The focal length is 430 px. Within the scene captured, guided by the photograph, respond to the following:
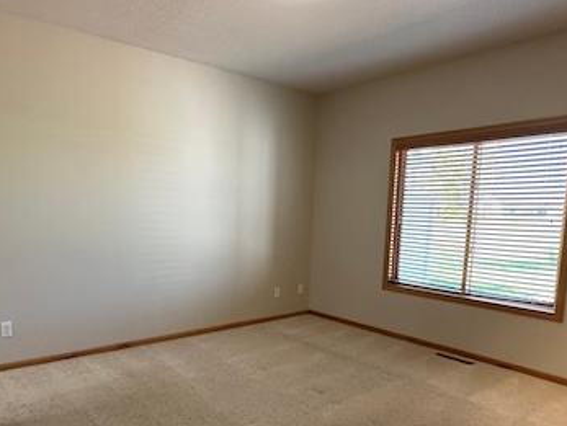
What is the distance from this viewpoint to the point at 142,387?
2.87 metres

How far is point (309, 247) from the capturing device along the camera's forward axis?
5.30 meters

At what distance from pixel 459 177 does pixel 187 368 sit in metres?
2.89

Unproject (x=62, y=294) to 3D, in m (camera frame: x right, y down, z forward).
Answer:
(-1.80, 0.67, 3.27)

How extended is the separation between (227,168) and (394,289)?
6.80 feet

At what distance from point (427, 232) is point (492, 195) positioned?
2.15 feet

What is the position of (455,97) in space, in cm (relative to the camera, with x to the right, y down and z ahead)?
(145, -97, 412)

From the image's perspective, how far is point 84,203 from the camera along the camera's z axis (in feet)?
11.0

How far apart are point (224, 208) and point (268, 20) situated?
1808 mm

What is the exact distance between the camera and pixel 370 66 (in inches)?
170

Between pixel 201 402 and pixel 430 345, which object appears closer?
pixel 201 402

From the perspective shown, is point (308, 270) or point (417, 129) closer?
point (417, 129)

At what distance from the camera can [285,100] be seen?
16.4ft

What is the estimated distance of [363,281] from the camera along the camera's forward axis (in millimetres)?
4746

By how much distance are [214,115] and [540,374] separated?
11.7 ft

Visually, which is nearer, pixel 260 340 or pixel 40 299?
pixel 40 299

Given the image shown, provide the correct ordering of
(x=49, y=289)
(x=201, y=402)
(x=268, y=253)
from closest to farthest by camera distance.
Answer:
1. (x=201, y=402)
2. (x=49, y=289)
3. (x=268, y=253)

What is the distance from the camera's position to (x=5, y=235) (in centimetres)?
297

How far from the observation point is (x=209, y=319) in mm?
4316

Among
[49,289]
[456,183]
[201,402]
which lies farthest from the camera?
[456,183]

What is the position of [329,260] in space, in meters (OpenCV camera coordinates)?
(0.50, 0.57, 5.10)

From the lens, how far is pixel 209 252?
14.1 ft

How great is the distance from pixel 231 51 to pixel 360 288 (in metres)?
2.71
